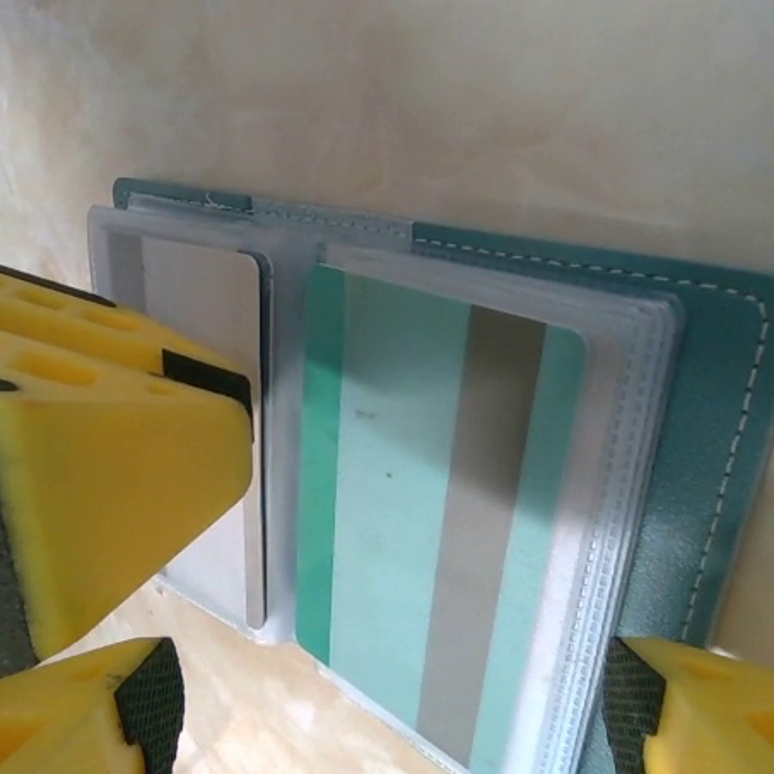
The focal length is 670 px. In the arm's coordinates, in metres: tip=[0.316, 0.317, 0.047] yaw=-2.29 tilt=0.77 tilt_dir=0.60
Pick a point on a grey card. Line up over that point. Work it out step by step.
Grey card: pixel (211, 308)
Where the gripper would land: (493, 602)
Gap right in the picture ≈ -0.064 m
Gap up in the picture ≈ 0.043 m
Picture right, in the arm's axes = (cos(yaw), sin(yaw)) = (cos(-2.29), sin(-2.29)) = (-0.659, -0.752)
Picture up, in the arm's axes = (-sin(yaw), cos(yaw)) = (0.752, -0.659)
Move = gap right × picture right + gap up × picture up = -0.064 × (-0.659, -0.752) + 0.043 × (0.752, -0.659) = (0.075, 0.020) m
Goal = tip + move = (0.316, 0.317) + (0.075, 0.020) = (0.391, 0.337) m
Distance to move = √(0.075² + 0.020²) = 0.078 m
Already lined up (within 0.02 m)? 0.078 ≥ 0.02, so no
